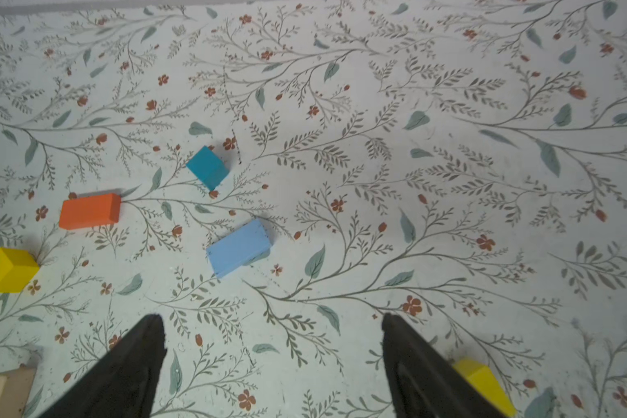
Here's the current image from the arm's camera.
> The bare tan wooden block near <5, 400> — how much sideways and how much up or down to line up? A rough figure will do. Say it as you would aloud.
Left two hundred thirty-one millimetres; down one hundred eighty-two millimetres
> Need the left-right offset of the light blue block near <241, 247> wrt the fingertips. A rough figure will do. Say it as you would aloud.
Left twenty-eight millimetres
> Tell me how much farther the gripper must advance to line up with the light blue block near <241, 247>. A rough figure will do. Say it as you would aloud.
One hundred forty-eight millimetres
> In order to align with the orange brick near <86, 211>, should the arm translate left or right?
Left
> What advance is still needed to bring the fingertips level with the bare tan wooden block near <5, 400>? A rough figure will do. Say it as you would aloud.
Seventy millimetres
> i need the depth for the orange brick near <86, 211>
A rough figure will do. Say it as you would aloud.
Three hundred two millimetres
